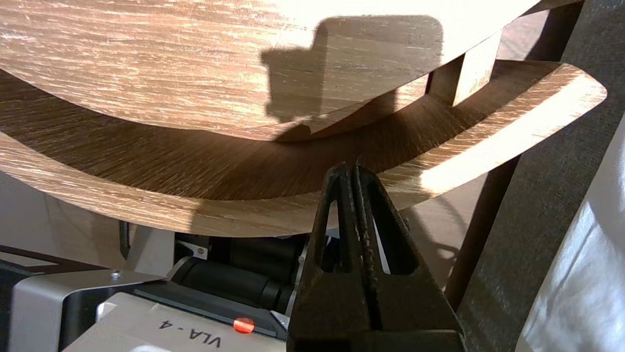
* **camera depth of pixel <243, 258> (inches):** 22.0
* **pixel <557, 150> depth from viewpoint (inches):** 17.5
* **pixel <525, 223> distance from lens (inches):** 19.2
